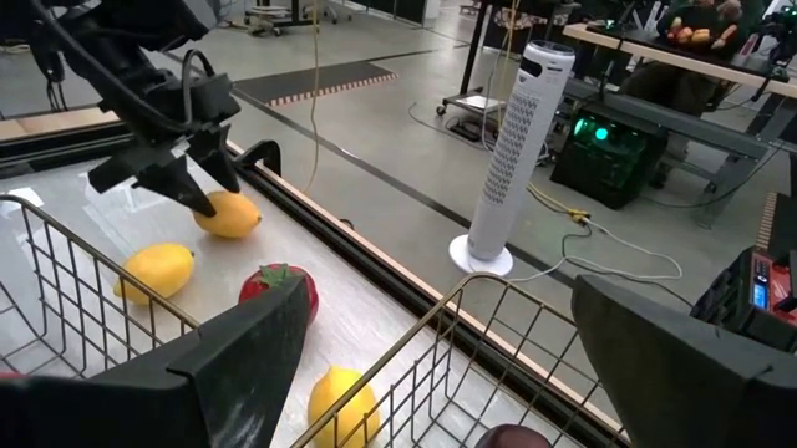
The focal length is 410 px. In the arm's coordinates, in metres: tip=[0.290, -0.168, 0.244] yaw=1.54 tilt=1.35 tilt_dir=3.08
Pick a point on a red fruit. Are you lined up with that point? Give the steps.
Red fruit: pixel (272, 274)
Going straight down, the gripper lands: below the image
Gap right in the image ≈ -0.106 m
Gap up in the image ≈ 0.195 m
Image right, in the arm's axes = (cos(yaw), sin(yaw)) = (cos(1.54), sin(1.54)) = (0.031, 1.000)
Image up, in the arm's axes = (-sin(yaw), cos(yaw)) = (-1.000, 0.031)
Move = gap right · image right + gap up · image up = -0.106 · (0.031, 1.000) + 0.195 · (-1.000, 0.031) = (-0.198, -0.100) m
Goal = tip + move = (0.290, -0.168) + (-0.198, -0.100) = (0.092, -0.268) m
Length of the move = √((-0.198)² + (-0.100)²) = 0.222 m
Lined up (within 0.02 m)? 0.222 ≥ 0.02, so no
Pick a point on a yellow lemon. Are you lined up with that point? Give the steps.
Yellow lemon: pixel (237, 218)
Going straight down, the gripper lands: below the image
Gap right in the image ≈ -0.176 m
Gap up in the image ≈ 0.305 m
Image right, in the arm's axes = (cos(yaw), sin(yaw)) = (cos(1.54), sin(1.54)) = (0.031, 1.000)
Image up, in the arm's axes = (-sin(yaw), cos(yaw)) = (-1.000, 0.031)
Move = gap right · image right + gap up · image up = -0.176 · (0.031, 1.000) + 0.305 · (-1.000, 0.031) = (-0.310, -0.167) m
Goal = tip + move = (0.290, -0.168) + (-0.310, -0.167) = (-0.020, -0.335) m
Length of the move = √((-0.310)² + (-0.167)²) = 0.352 m
Lined up (within 0.02 m)? 0.352 ≥ 0.02, so no
